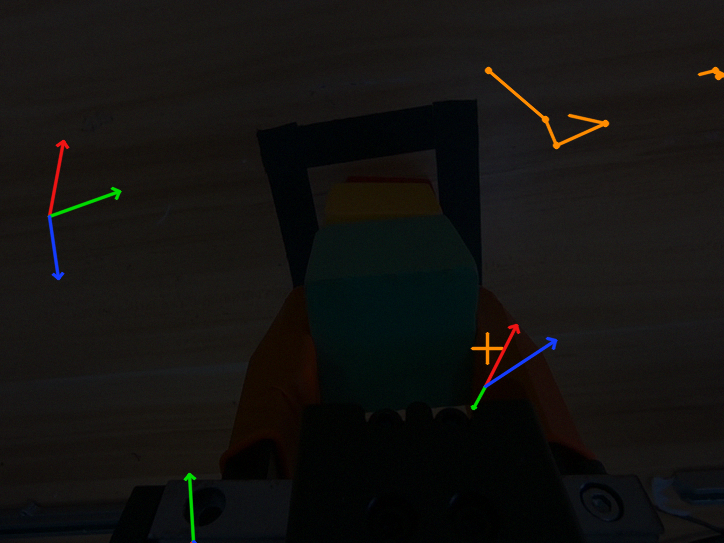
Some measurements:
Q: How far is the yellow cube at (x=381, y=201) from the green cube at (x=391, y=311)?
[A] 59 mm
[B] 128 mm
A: [A]
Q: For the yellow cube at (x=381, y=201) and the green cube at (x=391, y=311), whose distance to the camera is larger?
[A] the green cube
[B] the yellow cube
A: [B]
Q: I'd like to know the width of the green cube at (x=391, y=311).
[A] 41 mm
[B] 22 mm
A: [A]
